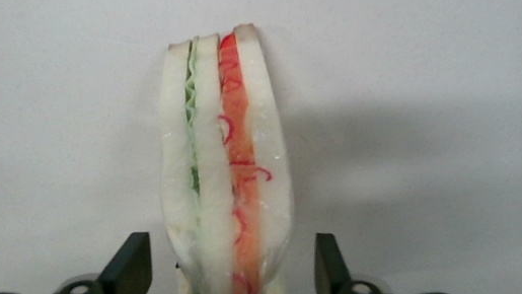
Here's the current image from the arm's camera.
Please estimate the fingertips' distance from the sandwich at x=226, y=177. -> roughly 1.6 inches
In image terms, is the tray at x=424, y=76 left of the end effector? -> no
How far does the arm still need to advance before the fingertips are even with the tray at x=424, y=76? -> roughly 2.3 inches
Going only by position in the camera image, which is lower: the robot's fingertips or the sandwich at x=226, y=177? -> the robot's fingertips
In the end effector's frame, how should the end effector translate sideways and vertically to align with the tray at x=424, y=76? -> right 3.9 inches, up 2.7 inches
